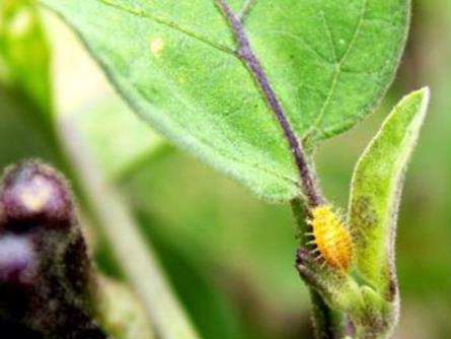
Which is farther away in this picture, the green stem located at x=142, y=268 or the pointed leaf tip?
The green stem
Please estimate how far the pointed leaf tip located at x=383, y=189 lies from the larva body segment located at x=331, y=238.
8 millimeters
